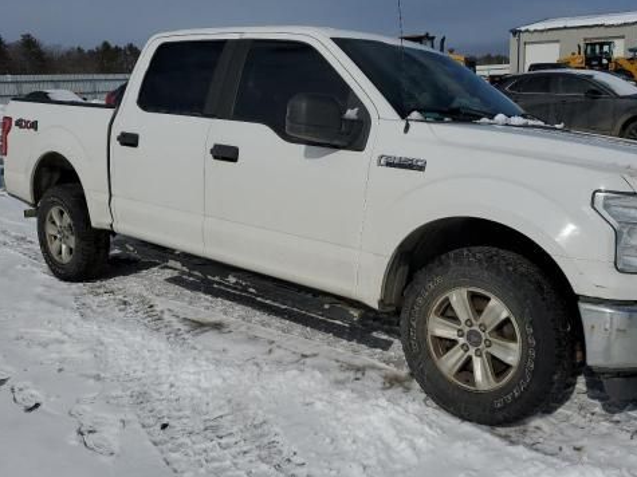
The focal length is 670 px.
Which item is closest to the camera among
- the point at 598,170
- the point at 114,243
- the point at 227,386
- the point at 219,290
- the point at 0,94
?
the point at 598,170

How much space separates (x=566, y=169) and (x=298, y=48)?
1.86m

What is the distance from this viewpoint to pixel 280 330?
4.49m

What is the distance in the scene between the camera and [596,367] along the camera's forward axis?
289 centimetres

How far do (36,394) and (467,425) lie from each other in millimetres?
2250

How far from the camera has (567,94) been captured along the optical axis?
12.0 metres

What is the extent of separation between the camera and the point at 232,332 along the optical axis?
4.46 meters

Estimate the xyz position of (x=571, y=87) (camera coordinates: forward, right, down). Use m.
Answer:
(12.04, 4.62, -2.75)

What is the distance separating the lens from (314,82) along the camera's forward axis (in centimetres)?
389

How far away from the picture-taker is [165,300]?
16.9 feet

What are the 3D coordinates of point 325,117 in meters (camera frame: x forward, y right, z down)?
(3.43, 0.03, -0.62)

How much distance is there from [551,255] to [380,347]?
5.28ft

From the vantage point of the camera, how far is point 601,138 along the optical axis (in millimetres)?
3598

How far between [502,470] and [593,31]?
6036cm

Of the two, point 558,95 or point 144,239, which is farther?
point 558,95

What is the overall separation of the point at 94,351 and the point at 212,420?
3.98 feet

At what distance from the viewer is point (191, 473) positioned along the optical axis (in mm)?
2897

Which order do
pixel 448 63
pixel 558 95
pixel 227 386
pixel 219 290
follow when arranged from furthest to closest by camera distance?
1. pixel 558 95
2. pixel 219 290
3. pixel 448 63
4. pixel 227 386

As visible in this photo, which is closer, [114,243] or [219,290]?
[219,290]

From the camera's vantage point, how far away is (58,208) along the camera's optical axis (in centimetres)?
552

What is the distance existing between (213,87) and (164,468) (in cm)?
247

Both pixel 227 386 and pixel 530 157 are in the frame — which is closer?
pixel 530 157

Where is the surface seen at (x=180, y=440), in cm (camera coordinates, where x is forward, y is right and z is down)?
(316, -64, 94)
